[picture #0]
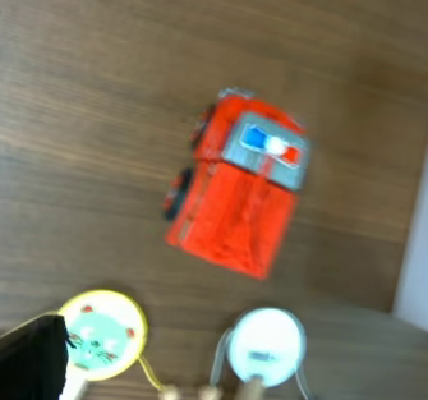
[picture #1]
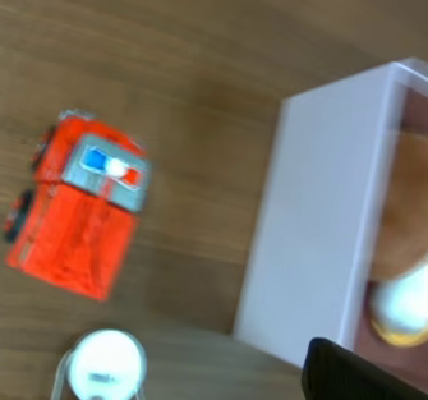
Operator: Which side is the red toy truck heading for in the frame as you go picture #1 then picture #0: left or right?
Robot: Right
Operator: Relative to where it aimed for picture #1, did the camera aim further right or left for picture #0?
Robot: Left
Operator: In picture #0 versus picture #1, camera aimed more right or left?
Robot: Left
